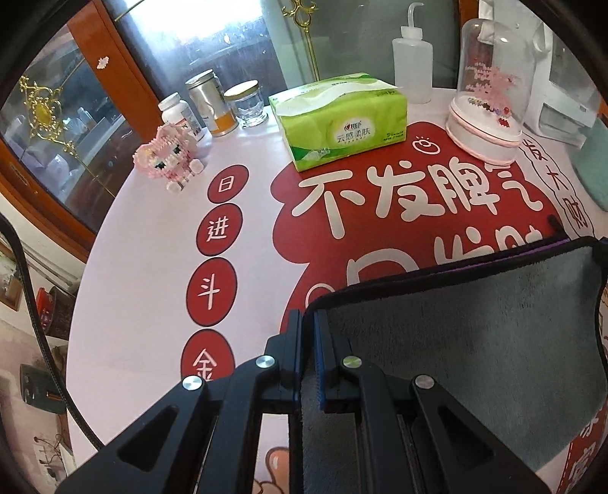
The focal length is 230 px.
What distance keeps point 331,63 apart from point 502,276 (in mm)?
461

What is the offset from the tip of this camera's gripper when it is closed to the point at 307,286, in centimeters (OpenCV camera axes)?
(0.4, -1.3, 4.6)

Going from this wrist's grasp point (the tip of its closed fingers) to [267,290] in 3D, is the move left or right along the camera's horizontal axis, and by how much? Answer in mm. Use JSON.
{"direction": "left", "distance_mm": 27}

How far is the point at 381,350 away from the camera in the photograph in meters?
0.13

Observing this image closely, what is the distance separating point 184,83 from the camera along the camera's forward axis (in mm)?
312

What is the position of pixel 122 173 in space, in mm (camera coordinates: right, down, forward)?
(-1080, -504, 1034)

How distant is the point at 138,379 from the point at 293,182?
260 millimetres

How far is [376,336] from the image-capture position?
0.449 ft

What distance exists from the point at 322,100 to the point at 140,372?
31.9cm

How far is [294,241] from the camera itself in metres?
0.20

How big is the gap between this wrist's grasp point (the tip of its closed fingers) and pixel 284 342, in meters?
0.04

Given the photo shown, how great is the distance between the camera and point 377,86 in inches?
7.38

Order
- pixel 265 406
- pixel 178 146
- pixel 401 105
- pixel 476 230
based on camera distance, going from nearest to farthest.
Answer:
pixel 265 406
pixel 476 230
pixel 401 105
pixel 178 146

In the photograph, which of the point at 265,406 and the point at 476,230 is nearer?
the point at 265,406

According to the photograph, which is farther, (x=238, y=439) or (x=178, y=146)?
(x=178, y=146)

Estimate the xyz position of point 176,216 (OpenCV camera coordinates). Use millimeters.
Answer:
(-157, -52, 258)

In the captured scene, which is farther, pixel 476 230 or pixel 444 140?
pixel 444 140

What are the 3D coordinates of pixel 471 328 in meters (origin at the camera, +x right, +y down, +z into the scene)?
(0.115, 0.048, 0.124)

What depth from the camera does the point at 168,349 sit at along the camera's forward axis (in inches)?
6.94

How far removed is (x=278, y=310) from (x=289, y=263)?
40mm

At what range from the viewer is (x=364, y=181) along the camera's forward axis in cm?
21.4

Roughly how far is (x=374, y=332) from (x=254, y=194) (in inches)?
7.10

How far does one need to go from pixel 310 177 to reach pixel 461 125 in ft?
0.63

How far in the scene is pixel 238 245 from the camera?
0.21 m

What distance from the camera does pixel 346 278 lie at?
172mm

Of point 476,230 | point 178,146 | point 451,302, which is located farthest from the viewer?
point 178,146

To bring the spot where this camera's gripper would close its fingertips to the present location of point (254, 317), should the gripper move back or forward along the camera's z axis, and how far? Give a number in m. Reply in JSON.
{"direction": "forward", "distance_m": 0.044}
